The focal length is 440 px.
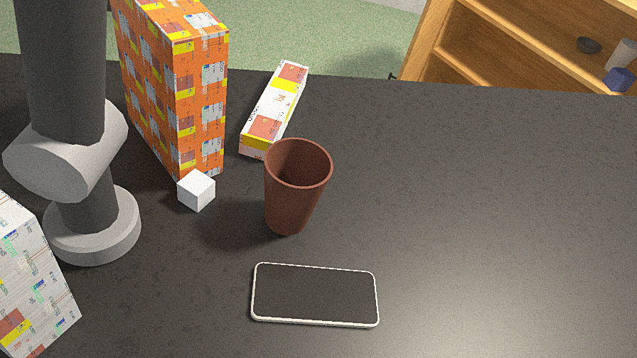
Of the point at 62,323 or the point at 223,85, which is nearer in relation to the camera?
the point at 62,323

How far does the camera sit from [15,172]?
380 millimetres

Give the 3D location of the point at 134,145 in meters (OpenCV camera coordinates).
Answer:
(-0.248, -0.044, 0.598)

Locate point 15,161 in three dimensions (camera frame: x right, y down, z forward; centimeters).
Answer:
(-25.1, -1.4, 36.9)

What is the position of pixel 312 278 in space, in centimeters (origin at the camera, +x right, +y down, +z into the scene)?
(-0.7, 11.3, 50.8)

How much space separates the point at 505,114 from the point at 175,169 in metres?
0.59

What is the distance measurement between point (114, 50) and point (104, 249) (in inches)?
80.22

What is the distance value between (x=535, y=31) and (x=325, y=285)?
4.834ft

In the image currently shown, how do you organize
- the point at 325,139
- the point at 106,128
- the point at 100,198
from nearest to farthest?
the point at 106,128 < the point at 100,198 < the point at 325,139

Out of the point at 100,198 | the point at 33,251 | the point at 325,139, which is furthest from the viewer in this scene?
the point at 325,139

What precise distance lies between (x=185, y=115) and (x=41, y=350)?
263 mm

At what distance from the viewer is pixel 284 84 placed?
0.69 meters

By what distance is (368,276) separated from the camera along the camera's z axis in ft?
1.72

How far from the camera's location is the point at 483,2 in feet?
5.47

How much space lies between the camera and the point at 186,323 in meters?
0.46

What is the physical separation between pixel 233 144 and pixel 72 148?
11.12 inches

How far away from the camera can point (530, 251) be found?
610 millimetres

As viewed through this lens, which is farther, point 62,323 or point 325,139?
point 325,139

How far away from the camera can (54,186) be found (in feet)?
1.27

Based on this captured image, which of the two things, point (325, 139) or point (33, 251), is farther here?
point (325, 139)

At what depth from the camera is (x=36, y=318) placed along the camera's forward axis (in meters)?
0.38

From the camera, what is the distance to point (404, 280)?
54.0 centimetres

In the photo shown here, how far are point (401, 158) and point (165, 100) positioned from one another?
1.180ft
